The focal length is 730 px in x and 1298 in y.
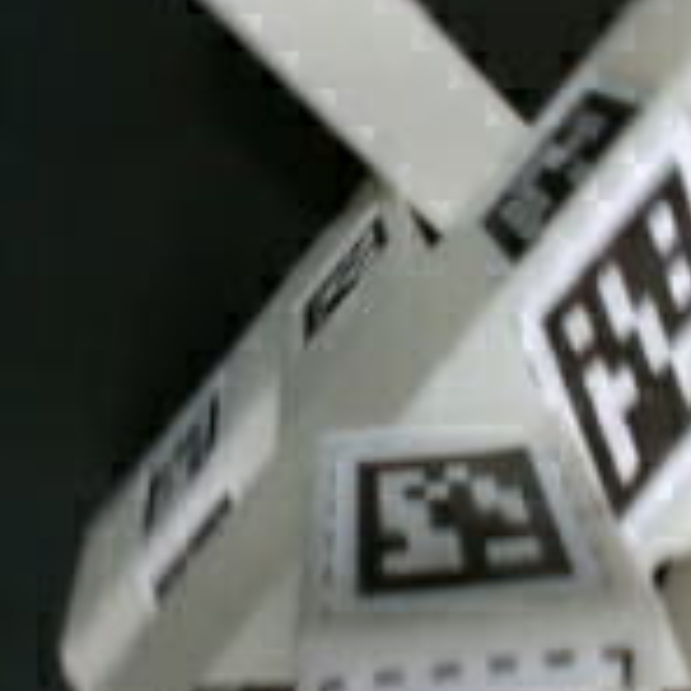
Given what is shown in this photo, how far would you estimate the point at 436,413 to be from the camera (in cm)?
10.2

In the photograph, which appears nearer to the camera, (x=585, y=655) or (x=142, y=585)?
(x=585, y=655)

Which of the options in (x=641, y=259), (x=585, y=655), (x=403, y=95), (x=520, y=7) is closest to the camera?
(x=585, y=655)

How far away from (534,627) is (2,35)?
159 mm

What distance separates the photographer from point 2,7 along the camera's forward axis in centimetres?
17.7

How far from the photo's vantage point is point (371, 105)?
15.2cm

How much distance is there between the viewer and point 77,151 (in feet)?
0.599

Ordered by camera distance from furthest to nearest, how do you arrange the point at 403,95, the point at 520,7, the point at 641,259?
the point at 520,7 > the point at 403,95 > the point at 641,259

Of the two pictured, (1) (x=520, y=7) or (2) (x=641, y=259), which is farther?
(1) (x=520, y=7)

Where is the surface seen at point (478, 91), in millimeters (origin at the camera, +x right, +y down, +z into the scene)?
(28, -30, 152)

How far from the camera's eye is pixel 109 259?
0.613 feet

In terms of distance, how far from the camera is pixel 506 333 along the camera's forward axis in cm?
10.0

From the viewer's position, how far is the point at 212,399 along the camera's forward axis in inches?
7.11

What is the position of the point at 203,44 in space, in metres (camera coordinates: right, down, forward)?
(-0.033, -0.040, 0.178)

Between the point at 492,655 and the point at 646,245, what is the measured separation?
0.050 metres

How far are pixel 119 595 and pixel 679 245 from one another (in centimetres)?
12.2

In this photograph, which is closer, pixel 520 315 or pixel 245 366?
pixel 520 315

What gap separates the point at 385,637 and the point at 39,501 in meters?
0.157

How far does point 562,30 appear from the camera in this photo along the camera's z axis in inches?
6.97

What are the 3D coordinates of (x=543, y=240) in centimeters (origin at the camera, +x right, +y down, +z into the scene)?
(2.7, -0.8, 9.9)

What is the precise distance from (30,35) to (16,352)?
4.4cm

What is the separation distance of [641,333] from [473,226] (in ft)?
0.097

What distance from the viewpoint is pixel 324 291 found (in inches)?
6.33
